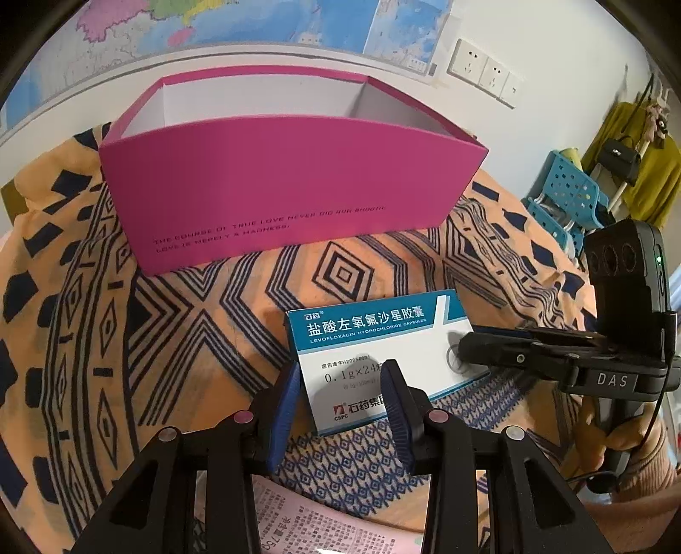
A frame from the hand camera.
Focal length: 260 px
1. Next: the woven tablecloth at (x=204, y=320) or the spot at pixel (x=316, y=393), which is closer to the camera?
Should be the spot at pixel (x=316, y=393).
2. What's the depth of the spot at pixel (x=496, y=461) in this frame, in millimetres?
Maybe 61 millimetres.
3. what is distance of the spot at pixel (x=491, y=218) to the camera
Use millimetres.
Looks like 321 millimetres.
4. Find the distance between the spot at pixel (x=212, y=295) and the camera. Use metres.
Roughly 0.16 metres from the viewpoint.
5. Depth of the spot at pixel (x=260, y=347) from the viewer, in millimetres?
147 millimetres from the camera.
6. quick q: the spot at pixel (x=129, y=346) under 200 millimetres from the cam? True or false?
true
